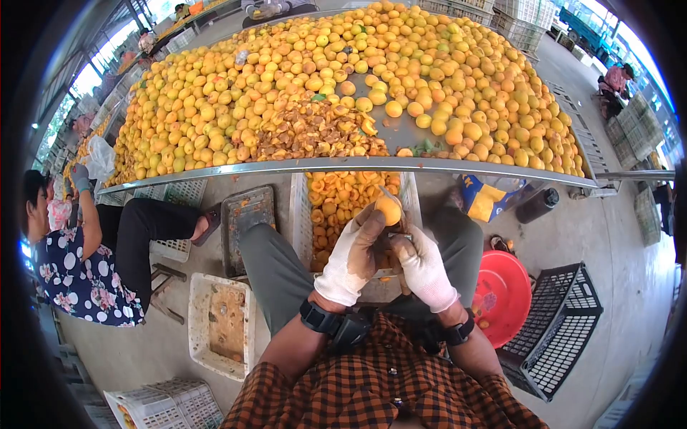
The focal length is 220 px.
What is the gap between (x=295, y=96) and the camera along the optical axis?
557mm

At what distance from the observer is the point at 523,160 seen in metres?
0.423

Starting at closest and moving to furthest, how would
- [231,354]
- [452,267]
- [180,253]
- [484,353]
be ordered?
[484,353], [452,267], [231,354], [180,253]

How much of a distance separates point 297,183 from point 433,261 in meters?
0.498

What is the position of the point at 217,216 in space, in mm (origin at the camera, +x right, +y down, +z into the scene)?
(-661, 12, 895)

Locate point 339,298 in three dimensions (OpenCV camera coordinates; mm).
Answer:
(-23, 114, 281)

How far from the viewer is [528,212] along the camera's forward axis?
2.684ft

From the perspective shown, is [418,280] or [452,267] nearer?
[418,280]

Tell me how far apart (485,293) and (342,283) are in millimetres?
794

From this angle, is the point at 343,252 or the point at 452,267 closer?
the point at 343,252

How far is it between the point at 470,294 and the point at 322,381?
36.7cm

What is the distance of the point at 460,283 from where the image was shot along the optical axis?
400 millimetres

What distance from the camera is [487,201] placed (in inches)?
30.90

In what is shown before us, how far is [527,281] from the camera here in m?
0.673

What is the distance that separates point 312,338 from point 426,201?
2.688 feet

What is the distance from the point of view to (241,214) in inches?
36.92

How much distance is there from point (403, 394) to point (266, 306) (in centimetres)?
33.4

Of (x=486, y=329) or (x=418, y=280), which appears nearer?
(x=418, y=280)

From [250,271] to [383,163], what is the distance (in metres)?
0.371

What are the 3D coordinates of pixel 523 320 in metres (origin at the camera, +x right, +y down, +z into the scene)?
(0.682, 0.435, 0.621)

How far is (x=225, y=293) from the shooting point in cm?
81.3

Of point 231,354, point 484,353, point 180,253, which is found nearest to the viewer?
point 484,353

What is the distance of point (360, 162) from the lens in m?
0.438
